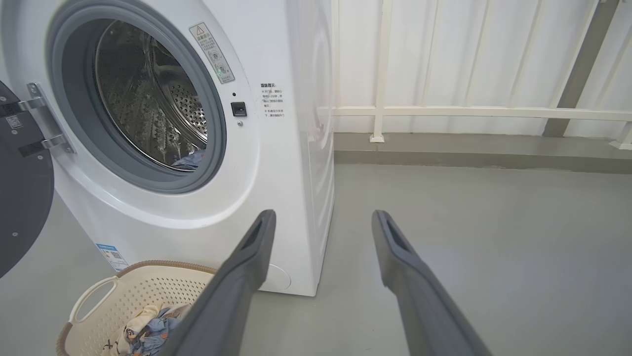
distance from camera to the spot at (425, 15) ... 37.5 in
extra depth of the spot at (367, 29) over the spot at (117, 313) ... 19.6 in
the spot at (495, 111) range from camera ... 39.8 in
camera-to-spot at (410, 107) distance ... 42.0 in
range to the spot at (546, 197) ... 33.4 in
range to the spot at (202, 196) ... 18.5 in
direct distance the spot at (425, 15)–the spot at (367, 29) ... 9.1 in
